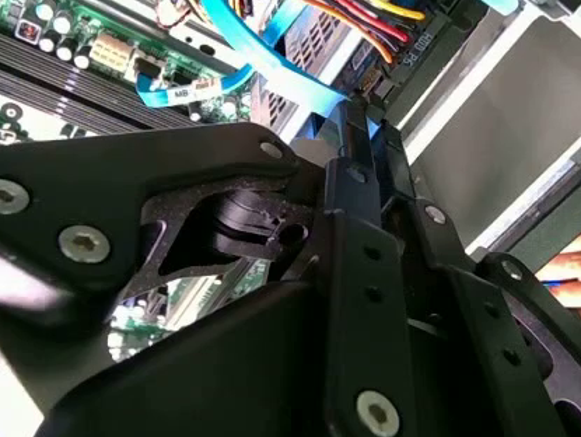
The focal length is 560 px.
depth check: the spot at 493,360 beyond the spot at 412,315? nope
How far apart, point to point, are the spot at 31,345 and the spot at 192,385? 0.021 metres
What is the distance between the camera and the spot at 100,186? 0.083 metres
